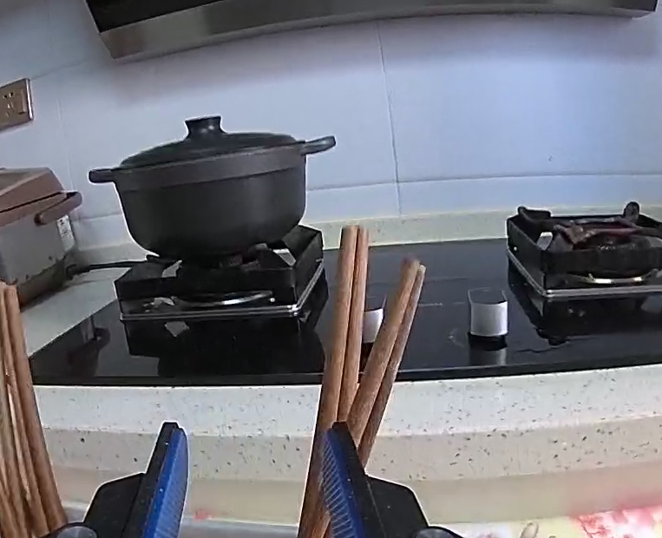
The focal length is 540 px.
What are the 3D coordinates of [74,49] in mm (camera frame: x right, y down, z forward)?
(-467, -428, 869)

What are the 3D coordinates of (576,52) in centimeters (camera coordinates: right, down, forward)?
(42.0, -36.3, 78.1)

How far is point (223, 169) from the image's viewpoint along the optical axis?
0.527m

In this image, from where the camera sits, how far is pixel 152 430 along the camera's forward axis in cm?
34.4

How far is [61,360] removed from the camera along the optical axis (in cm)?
47.0

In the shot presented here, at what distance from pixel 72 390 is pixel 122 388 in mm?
51

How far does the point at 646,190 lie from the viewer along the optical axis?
2.694 ft

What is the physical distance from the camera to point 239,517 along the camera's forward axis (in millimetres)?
376

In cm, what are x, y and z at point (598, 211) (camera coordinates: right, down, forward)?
(45.5, -10.3, 82.7)

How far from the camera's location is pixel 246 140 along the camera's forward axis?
0.565m

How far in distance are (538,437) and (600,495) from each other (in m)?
0.093

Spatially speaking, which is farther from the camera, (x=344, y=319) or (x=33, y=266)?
(x=33, y=266)

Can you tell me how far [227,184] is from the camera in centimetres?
53.4

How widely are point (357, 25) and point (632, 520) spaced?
2.554ft

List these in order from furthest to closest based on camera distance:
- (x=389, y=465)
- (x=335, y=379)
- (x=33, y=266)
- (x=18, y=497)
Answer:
(x=33, y=266) → (x=389, y=465) → (x=18, y=497) → (x=335, y=379)

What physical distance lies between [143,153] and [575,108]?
2.230 ft

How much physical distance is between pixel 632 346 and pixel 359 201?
56.3cm

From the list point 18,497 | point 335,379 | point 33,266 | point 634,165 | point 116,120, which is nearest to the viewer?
point 335,379

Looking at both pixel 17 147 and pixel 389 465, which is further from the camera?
pixel 17 147

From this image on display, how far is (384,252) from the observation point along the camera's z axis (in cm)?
78.0

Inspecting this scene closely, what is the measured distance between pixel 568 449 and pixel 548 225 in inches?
15.11

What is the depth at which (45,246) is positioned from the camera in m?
0.747
